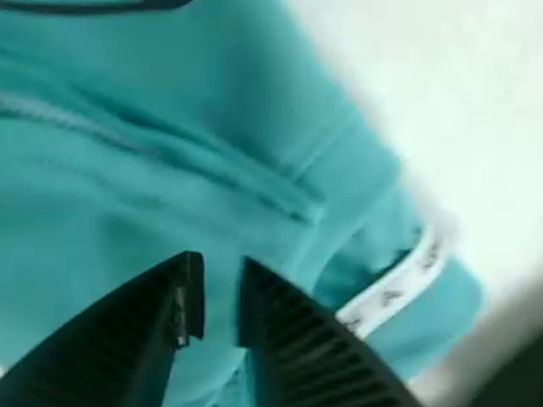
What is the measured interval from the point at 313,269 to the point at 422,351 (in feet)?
0.135

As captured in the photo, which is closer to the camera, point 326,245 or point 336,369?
point 336,369

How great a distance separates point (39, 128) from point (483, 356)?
14.7cm

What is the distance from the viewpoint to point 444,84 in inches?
6.23

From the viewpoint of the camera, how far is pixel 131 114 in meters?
0.139

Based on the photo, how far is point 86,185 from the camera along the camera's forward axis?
138 mm

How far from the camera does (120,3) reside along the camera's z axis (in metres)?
0.135

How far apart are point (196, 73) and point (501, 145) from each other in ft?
0.283

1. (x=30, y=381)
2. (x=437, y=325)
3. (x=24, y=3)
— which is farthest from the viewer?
(x=437, y=325)

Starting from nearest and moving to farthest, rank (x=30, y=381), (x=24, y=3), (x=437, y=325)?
(x=30, y=381) → (x=24, y=3) → (x=437, y=325)

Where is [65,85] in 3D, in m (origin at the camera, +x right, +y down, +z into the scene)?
(-0.048, -0.028, 0.136)

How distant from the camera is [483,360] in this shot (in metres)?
0.189

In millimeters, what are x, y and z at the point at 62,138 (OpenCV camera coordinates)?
(-49, -15, 135)

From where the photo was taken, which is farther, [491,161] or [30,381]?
[491,161]

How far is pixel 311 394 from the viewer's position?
0.090m

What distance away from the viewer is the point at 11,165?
0.437 ft

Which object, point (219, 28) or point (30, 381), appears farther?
point (219, 28)

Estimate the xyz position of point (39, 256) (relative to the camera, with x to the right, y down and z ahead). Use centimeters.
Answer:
(-5.7, 1.3, 14.1)

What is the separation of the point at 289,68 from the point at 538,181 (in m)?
0.081

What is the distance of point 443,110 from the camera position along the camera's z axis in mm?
160

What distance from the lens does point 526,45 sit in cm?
15.7

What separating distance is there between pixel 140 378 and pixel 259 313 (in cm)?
2.6

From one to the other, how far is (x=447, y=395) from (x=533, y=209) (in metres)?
0.065
